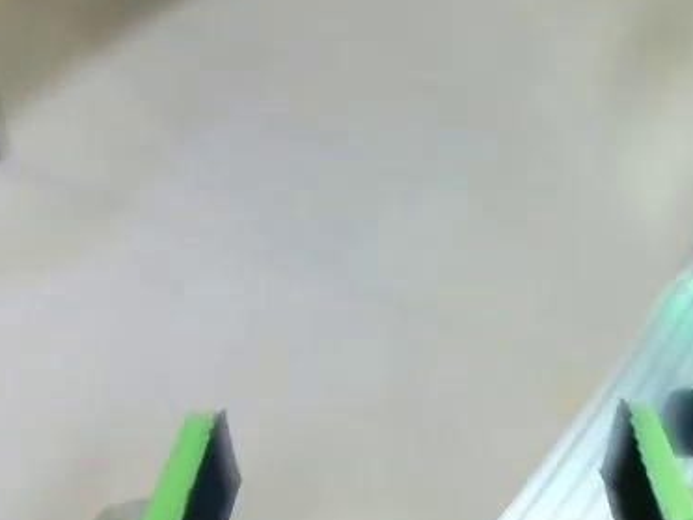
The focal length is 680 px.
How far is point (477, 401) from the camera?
44.1 cm

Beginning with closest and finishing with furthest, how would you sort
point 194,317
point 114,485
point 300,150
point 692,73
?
point 114,485, point 194,317, point 300,150, point 692,73

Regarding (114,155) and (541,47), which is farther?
(541,47)

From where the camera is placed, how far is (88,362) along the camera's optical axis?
0.354 metres

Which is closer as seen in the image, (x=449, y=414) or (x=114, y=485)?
(x=114, y=485)

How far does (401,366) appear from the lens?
424mm

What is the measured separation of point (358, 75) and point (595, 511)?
0.495 m

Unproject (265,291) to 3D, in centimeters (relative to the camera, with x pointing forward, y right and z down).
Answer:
(39.9, -4.8, 1.9)

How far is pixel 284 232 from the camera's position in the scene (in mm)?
410

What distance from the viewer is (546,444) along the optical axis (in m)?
0.456

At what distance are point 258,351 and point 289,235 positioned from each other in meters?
0.073

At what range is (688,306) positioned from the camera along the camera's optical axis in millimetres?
724

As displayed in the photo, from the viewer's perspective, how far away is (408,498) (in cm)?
41.1

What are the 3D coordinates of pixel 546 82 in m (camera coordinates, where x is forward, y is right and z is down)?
(0.509, 0.159, -0.140)

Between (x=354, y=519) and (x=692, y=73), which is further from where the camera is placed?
(x=692, y=73)

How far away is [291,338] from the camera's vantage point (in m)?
0.401

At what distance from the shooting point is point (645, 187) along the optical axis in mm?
534

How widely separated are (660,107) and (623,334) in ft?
0.713

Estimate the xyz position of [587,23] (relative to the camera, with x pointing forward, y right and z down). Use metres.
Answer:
(0.540, 0.210, -0.206)

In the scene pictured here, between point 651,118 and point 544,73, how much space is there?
0.402 ft

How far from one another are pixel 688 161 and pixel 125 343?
0.499 meters

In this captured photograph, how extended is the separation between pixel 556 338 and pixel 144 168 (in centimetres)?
30.6

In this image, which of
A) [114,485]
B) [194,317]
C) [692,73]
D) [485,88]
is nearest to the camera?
[114,485]
